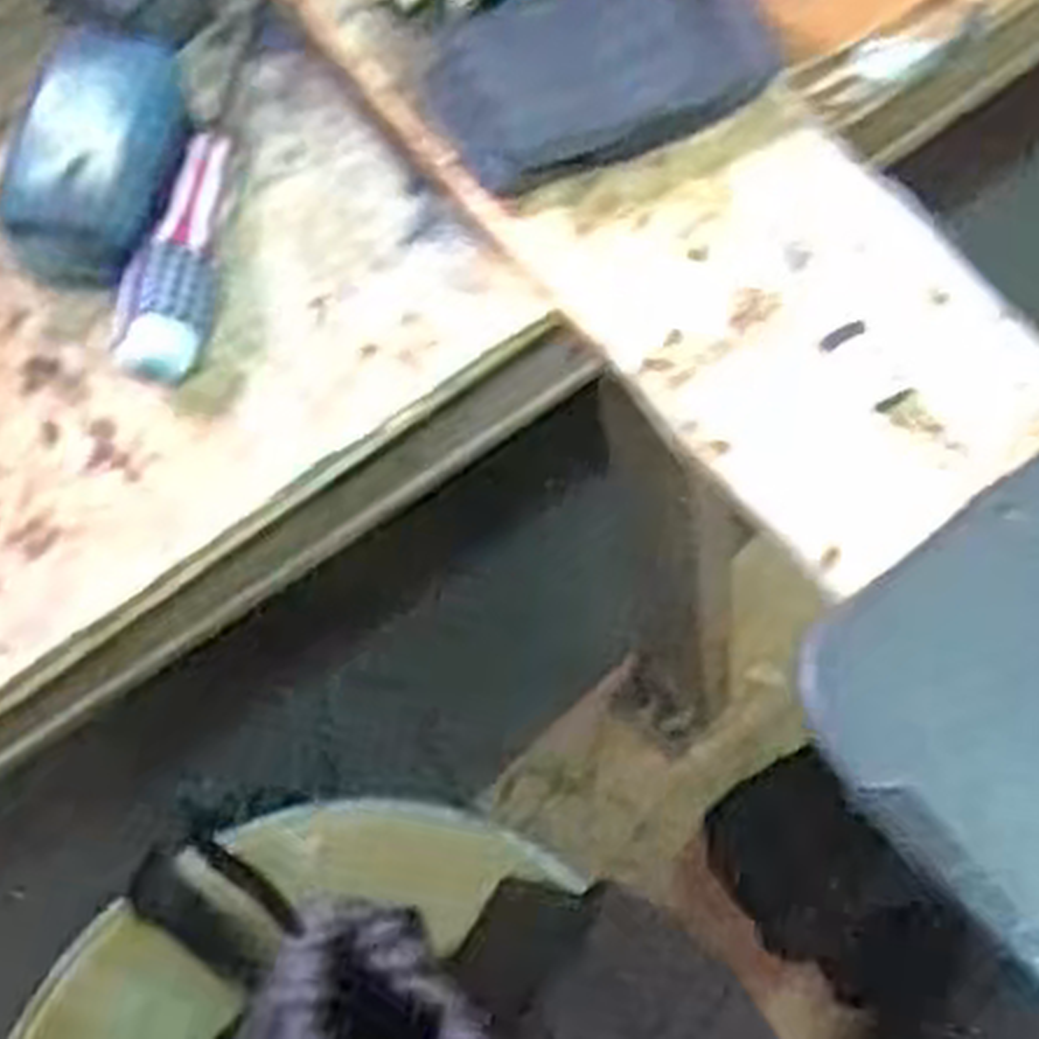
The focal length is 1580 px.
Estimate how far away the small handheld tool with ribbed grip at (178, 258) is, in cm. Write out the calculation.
Edge pixels: (200, 131), (168, 385)
Actual span ≈ 9.3 cm
Apparent span = √((200 - 168)² + (385 - 131)²) = 256 px
Depth = focal length × actual span / apparent span = 1580 × 9.3 / 256 = 57.4 cm
